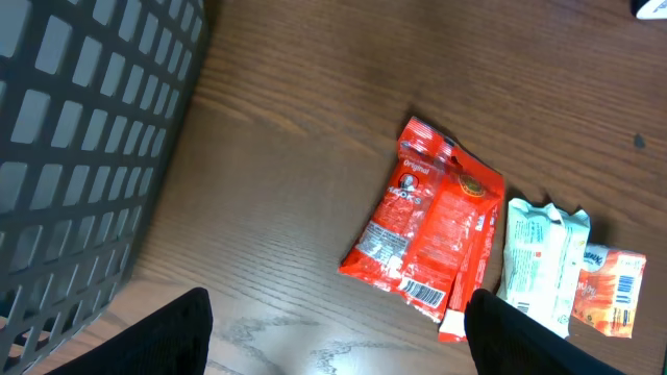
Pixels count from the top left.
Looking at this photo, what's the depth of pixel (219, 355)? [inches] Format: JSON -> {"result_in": 13.7}
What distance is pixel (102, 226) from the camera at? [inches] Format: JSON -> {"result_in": 9.8}
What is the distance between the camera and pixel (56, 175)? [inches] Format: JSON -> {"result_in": 7.4}
